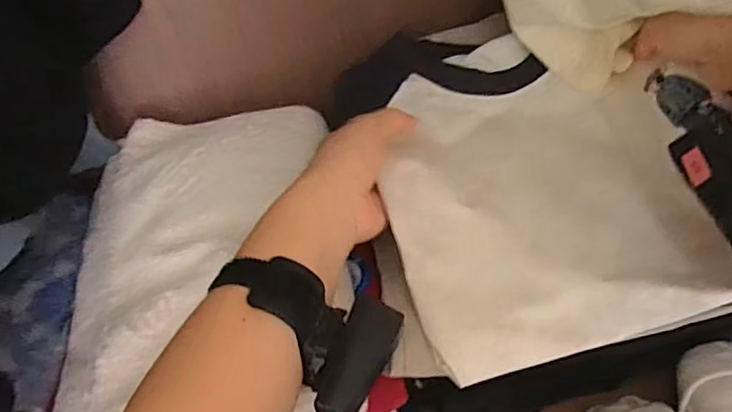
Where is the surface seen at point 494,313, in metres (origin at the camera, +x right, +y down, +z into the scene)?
(0.084, 0.071, 0.382)

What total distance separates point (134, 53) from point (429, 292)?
1.145ft

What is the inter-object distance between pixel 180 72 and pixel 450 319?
358 millimetres

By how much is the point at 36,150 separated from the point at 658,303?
0.446 m

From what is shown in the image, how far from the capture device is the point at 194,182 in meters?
0.491

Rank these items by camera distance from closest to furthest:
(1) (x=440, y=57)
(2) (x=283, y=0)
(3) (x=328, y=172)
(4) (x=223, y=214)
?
(3) (x=328, y=172) → (4) (x=223, y=214) → (1) (x=440, y=57) → (2) (x=283, y=0)

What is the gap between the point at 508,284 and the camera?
15.27 inches

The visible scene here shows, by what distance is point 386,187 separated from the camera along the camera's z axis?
41.9 cm

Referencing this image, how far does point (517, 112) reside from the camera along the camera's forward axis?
1.612 feet

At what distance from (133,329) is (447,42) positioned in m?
0.361

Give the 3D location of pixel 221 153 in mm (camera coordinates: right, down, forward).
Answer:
(-127, -46, 510)

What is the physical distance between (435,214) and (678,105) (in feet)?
0.671

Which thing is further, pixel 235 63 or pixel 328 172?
pixel 235 63

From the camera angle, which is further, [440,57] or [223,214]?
[440,57]

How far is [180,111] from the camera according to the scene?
22.94 inches

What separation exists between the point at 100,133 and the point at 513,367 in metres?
0.413

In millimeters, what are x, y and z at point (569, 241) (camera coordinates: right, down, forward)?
(135, 24, 391)

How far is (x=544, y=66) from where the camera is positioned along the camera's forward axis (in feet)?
1.643

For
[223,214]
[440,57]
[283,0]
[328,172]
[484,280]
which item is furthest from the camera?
[283,0]

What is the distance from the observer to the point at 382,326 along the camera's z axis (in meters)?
0.320

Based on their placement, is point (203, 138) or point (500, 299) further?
point (203, 138)

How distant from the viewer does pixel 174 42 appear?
548 mm

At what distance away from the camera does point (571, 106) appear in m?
0.488
